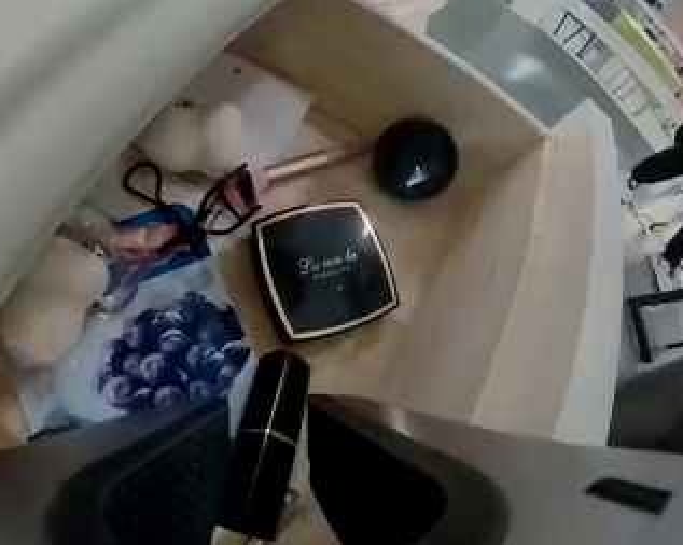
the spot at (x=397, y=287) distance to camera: 192 millimetres
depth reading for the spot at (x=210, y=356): 148 millimetres
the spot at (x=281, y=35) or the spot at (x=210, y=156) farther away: the spot at (x=281, y=35)
